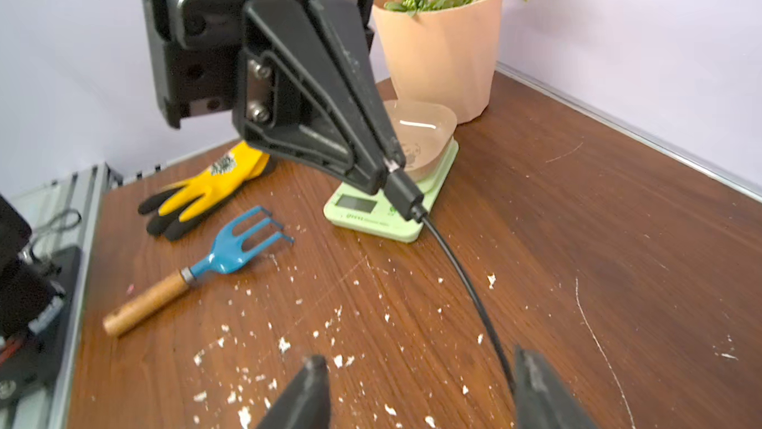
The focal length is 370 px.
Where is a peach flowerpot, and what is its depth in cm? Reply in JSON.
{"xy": [442, 48], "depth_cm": 51.4}
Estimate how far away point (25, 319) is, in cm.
40.3
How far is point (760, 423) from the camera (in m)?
0.27
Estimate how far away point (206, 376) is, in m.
0.35
